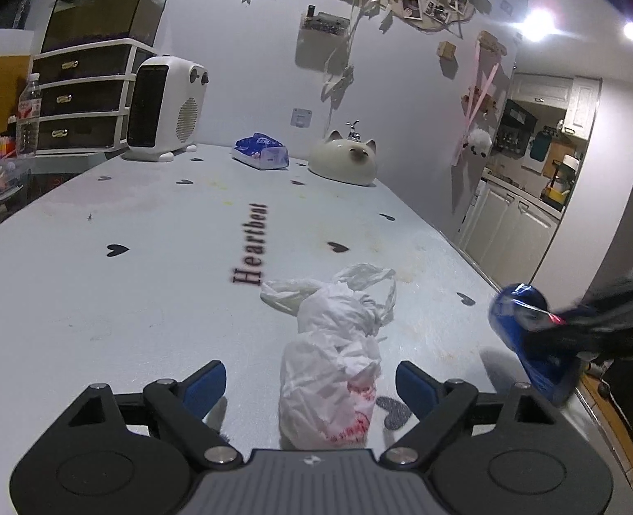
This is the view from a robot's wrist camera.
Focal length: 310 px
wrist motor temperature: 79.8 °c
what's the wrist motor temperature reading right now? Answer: the wrist motor is reading 79.8 °c.
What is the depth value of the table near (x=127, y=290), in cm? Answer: 21.0cm
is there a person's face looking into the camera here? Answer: no, there's no face looking into the camera.
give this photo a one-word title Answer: tabletop
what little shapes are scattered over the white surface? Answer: small dark hearts
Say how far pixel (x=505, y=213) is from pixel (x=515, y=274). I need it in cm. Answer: 51.0cm
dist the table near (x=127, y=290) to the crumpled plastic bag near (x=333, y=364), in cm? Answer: 18.1cm
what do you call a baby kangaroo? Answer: a joey
